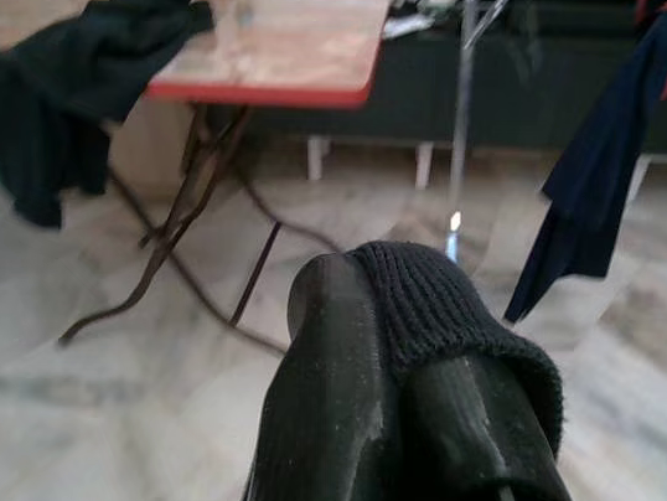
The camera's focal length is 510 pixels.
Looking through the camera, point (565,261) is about 97.1 cm away.
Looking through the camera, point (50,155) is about 53.8 cm away.
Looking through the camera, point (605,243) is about 100.3 cm away.
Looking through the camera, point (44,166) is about 54.0 cm away.
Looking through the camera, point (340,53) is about 58.2 cm away.
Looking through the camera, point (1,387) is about 104.8 cm away.
